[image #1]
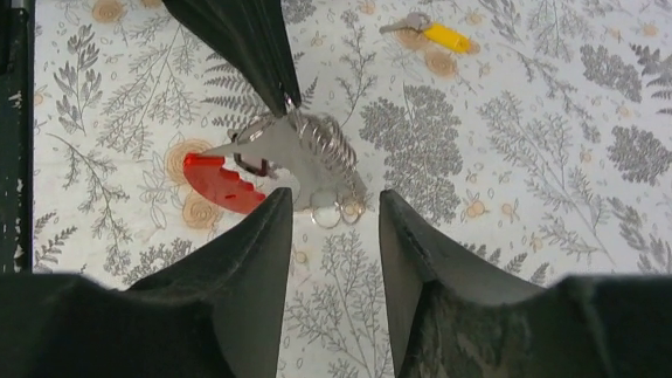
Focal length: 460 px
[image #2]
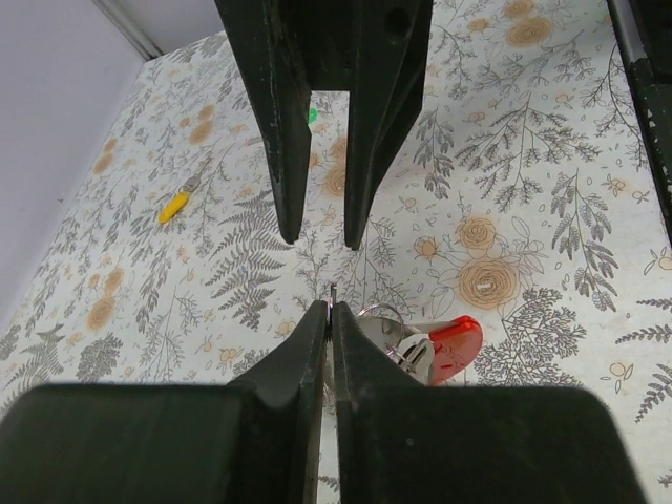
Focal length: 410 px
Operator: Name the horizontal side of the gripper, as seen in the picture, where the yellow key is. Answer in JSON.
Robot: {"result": "left"}
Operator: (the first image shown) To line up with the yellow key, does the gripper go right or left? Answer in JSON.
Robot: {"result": "right"}
